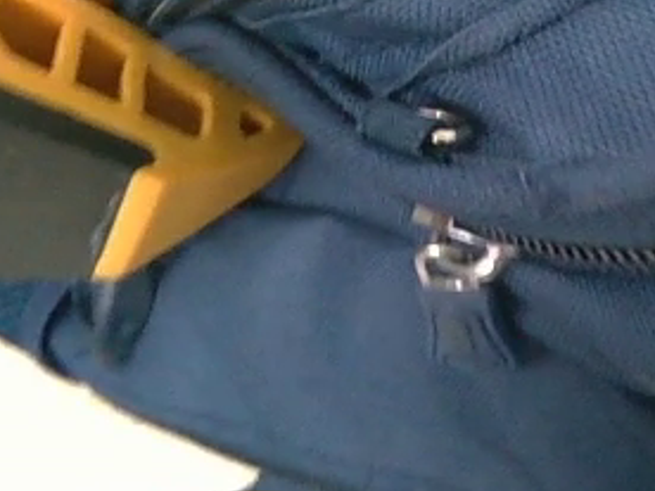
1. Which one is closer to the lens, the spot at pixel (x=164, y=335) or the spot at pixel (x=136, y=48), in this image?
spot at pixel (x=136, y=48)
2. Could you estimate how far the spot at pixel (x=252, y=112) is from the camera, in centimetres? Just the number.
16.0
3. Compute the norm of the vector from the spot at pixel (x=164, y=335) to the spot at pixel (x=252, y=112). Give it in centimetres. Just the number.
6.3
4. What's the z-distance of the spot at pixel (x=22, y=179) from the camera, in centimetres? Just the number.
14.1
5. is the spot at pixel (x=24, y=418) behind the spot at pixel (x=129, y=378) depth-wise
Yes.
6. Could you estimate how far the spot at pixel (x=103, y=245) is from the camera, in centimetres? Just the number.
15.5
